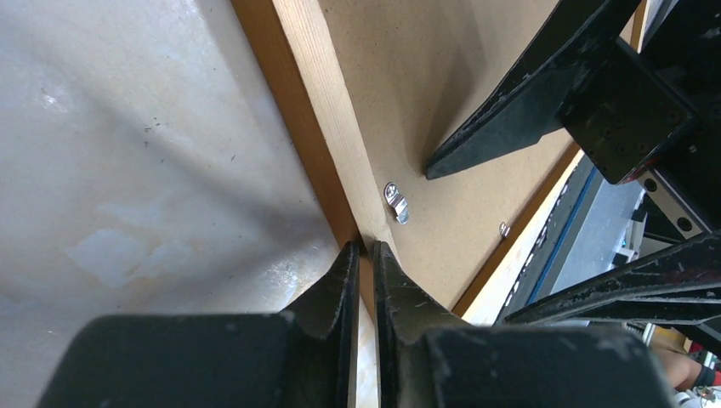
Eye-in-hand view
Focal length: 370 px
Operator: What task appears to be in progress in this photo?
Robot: A gripper appears to be grasping or handling the edge of a wooden frame with a brown backing.
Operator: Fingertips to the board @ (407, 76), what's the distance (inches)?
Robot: 2.9 inches.
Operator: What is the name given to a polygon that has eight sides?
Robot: A polygon with eight sides is called an octagon.
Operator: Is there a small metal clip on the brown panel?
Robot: Yes, a small metal clip is visible on the brown panel beside the wooden edge.
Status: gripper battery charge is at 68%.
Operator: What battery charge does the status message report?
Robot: 68%
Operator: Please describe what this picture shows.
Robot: The picture shows black gripper fingers at the edge of a light wooden frame with a flat brown panel and small metal clips, resting on a pale, glossy, marked surface.
